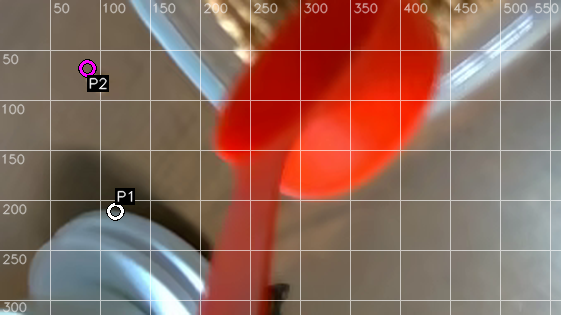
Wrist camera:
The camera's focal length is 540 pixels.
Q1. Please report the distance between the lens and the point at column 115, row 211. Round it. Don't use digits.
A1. Thirty-five centimetres

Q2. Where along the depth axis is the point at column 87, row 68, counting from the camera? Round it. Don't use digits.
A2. Thirty-one centimetres

